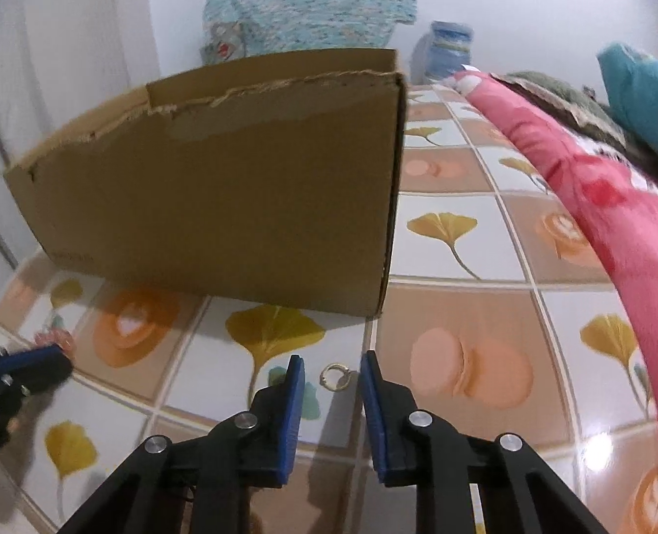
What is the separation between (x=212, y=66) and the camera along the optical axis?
10.13 inches

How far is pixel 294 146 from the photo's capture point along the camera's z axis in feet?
0.302

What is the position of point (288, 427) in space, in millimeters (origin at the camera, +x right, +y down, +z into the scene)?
(-12, 46, 78)

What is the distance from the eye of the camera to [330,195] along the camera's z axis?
4.08 inches

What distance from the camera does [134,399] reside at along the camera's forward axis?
12.0cm

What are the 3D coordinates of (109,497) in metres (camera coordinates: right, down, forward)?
(-0.052, 0.052, 0.040)

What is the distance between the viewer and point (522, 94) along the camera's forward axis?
45.3 centimetres

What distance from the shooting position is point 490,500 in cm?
5.2

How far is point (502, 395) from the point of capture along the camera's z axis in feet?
0.360

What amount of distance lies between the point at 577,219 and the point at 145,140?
12.11 inches

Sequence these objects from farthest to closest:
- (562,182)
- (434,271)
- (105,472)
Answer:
(562,182), (434,271), (105,472)

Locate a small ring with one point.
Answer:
[334,376]

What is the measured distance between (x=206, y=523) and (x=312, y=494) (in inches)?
2.61

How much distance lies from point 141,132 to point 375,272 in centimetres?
11.3

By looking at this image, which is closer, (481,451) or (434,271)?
(481,451)

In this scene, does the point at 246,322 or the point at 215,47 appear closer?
the point at 246,322

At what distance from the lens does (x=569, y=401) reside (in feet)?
0.313

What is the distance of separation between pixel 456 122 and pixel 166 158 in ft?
1.198
